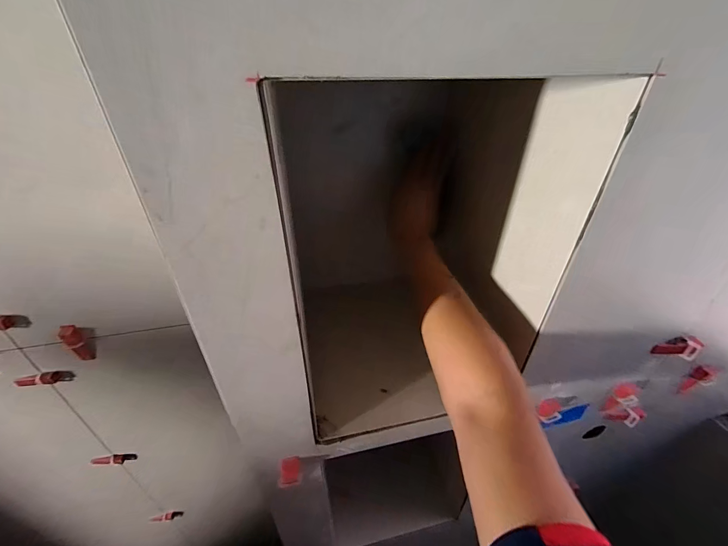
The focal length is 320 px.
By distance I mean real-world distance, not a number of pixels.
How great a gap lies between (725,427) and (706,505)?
23.9 centimetres

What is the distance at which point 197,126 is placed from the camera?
179mm

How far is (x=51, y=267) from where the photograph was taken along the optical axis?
680 mm

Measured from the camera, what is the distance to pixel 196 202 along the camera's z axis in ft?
0.655

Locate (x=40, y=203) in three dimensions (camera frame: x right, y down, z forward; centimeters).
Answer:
(-63.3, -13.6, 61.9)

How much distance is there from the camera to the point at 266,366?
0.292m

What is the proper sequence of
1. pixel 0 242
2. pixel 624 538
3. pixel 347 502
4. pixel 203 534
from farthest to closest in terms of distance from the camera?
pixel 203 534 → pixel 624 538 → pixel 347 502 → pixel 0 242

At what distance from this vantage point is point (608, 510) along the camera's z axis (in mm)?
913

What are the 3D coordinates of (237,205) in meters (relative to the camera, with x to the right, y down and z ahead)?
(-0.083, -0.045, 0.208)

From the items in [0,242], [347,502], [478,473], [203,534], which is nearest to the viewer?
[478,473]

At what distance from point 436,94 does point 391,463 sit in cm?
78.8

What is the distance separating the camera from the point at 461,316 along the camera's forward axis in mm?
353

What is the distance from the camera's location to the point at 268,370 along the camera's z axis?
294 millimetres

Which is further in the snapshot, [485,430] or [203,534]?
[203,534]

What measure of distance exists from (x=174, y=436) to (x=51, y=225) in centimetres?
66.7

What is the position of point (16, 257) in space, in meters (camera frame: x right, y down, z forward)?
(-0.683, -0.031, 0.621)

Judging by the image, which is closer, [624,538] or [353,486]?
[353,486]

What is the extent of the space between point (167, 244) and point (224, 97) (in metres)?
0.101

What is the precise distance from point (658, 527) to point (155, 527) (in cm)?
140.0

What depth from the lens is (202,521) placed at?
3.300 ft

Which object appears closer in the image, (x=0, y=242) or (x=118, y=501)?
(x=0, y=242)

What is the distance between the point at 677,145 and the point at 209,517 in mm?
1419

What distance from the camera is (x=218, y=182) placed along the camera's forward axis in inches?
7.79
